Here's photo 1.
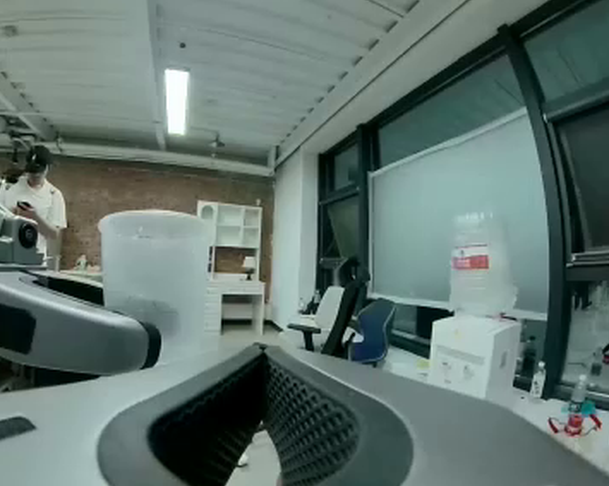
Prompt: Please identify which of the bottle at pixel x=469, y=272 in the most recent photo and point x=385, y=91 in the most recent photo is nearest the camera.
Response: bottle at pixel x=469, y=272 in the most recent photo

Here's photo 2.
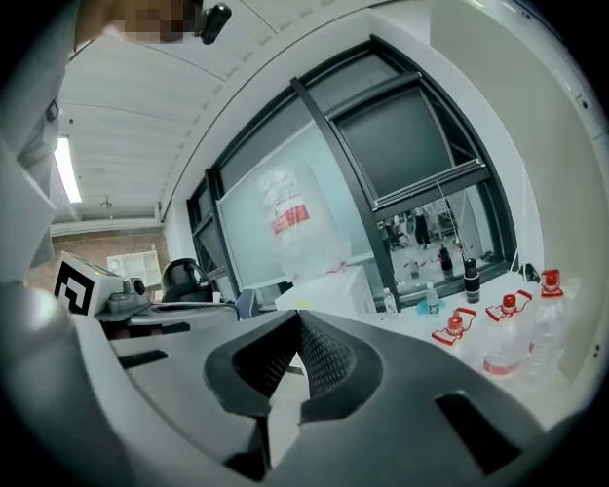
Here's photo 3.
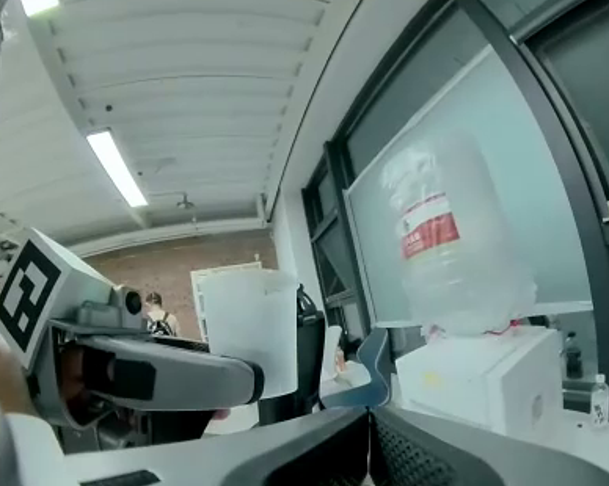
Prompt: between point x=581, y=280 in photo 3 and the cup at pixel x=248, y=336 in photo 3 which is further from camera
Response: point x=581, y=280 in photo 3

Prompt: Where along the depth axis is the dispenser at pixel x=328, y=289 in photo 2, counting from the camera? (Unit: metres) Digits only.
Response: 0.44

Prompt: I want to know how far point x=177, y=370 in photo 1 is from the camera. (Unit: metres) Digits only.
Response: 0.08

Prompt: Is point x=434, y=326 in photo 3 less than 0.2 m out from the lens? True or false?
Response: False

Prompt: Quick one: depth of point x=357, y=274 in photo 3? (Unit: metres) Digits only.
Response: 2.08

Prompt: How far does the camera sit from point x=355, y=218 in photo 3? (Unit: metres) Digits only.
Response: 2.18

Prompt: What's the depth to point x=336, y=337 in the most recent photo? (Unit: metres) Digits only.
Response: 1.68

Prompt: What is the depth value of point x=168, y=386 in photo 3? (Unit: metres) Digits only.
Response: 0.10

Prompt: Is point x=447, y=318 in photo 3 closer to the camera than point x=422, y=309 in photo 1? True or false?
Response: True

